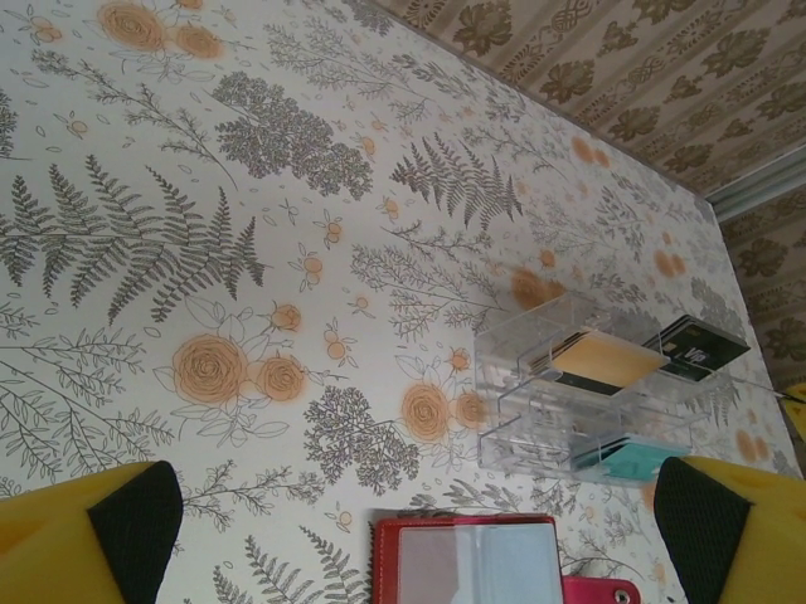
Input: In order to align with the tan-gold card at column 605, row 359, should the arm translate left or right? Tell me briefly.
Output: Should be right.
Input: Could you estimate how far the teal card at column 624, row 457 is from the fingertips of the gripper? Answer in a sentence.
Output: I'd put it at 35.1 cm.
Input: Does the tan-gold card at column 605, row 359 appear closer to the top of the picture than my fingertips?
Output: Yes.
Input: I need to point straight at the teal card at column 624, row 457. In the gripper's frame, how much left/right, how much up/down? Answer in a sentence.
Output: Aligning the claw with the teal card at column 624, row 457 in the end effector's frame takes 16.9 cm to the right and 20.8 cm down.
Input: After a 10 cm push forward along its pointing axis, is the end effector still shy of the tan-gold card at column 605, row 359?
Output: yes
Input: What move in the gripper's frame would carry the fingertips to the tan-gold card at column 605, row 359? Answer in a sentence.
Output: Go 13.4 cm to the right, 11.1 cm down and 21.9 cm forward.
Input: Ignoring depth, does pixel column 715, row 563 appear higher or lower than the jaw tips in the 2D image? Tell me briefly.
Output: In the 2D image, pixel column 715, row 563 appears lower than the jaw tips.
